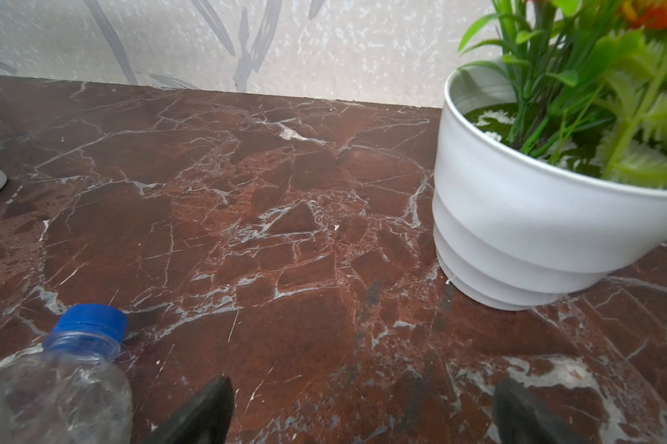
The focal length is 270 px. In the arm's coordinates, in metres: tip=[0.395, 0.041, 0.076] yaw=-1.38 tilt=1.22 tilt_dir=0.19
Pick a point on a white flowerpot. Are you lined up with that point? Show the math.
White flowerpot: at (538, 228)
Where the gripper would land, going straight down: (356, 429)
Error right in the picture ≈ 0.078 m
Error up in the picture ≈ 0.050 m
Picture right, in the arm's axes = (cos(yaw), sin(yaw)) = (cos(-1.38), sin(-1.38)) = (0.190, -0.982)
Picture up, in the arm's axes = (-sin(yaw), cos(yaw)) = (0.982, 0.190)
Move = error right × picture right + error up × picture up = 0.078 × (0.190, -0.982) + 0.050 × (0.982, 0.190) = (0.064, -0.067) m
New position = tip + move = (0.395, 0.041) + (0.064, -0.067) = (0.459, -0.026) m
Length of the move = √(0.064² + (-0.067)²) = 0.093 m
Lined up (within 0.02 m)? 0.093 ≥ 0.02, so no
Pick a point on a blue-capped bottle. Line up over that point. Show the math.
Blue-capped bottle: at (60, 392)
Where the gripper would land, going straight down: (356, 429)
Error right in the picture ≈ -0.140 m
Error up in the picture ≈ 0.010 m
Picture right, in the arm's axes = (cos(yaw), sin(yaw)) = (cos(-1.38), sin(-1.38)) = (0.190, -0.982)
Picture up, in the arm's axes = (-sin(yaw), cos(yaw)) = (0.982, 0.190)
Move = error right × picture right + error up × picture up = -0.140 × (0.190, -0.982) + 0.010 × (0.982, 0.190) = (-0.017, 0.139) m
New position = tip + move = (0.395, 0.041) + (-0.017, 0.139) = (0.378, 0.180) m
Length of the move = √((-0.017)² + 0.139²) = 0.140 m
Already lined up (within 0.02 m)? 0.140 ≥ 0.02, so no
